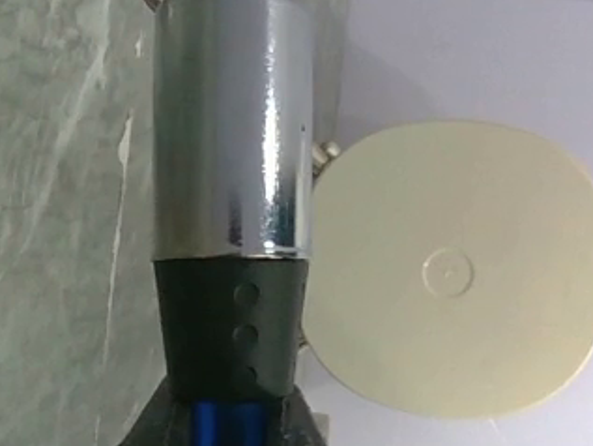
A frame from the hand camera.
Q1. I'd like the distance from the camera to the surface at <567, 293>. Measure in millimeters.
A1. Roughly 595 mm from the viewpoint.

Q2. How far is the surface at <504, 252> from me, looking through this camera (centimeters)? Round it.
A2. It's about 60 cm away.

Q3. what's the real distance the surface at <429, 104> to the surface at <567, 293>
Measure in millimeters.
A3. About 402 mm apart.

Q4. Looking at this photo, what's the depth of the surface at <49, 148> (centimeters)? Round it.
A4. Approximately 24 cm.

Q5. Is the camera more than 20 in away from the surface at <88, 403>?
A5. No

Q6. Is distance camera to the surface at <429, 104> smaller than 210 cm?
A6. Yes

